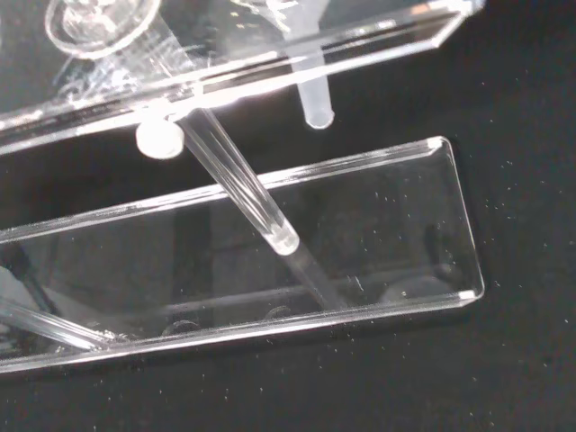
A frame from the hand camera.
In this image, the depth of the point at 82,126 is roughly 14.7 cm.
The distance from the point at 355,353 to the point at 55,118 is 19.1 cm.
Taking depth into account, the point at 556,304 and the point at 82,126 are 22.6 cm apart.
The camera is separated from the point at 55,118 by 14.5 cm.
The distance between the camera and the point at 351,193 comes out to 31.9 cm.
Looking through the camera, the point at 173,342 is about 31.0 cm away.
